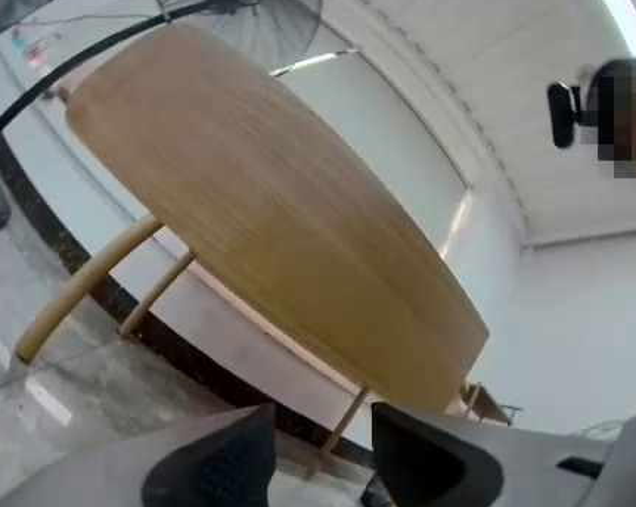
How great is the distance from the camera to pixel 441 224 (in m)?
1.73

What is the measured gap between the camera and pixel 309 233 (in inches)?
5.53

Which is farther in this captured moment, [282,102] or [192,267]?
[192,267]

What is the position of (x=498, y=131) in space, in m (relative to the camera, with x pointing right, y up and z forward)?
(1.780, 1.310, 1.821)

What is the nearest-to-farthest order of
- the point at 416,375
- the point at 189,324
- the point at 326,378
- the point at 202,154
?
the point at 202,154 < the point at 416,375 < the point at 189,324 < the point at 326,378

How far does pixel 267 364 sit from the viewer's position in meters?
0.75

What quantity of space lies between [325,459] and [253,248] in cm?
96.9

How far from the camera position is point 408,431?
58 mm

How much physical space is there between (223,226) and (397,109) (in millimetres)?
2237

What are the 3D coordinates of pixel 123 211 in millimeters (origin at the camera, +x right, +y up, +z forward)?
(-687, 176, 663)

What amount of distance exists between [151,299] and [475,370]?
203.1cm

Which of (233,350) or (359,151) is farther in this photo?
(359,151)

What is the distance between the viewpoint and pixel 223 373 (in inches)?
26.67

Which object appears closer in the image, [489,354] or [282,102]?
[282,102]

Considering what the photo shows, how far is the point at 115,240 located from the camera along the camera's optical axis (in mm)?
284

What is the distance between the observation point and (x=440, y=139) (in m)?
1.99

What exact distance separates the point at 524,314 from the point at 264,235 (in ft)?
8.44

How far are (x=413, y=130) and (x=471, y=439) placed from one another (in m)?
2.29

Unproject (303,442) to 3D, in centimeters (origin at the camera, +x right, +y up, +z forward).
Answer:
(-6.4, -75.3, 70.0)

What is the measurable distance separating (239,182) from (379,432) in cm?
15.1

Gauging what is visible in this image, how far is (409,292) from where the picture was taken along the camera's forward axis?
158 mm

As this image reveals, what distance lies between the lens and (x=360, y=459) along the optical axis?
0.80 meters

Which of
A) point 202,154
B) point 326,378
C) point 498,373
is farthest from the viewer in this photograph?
point 498,373
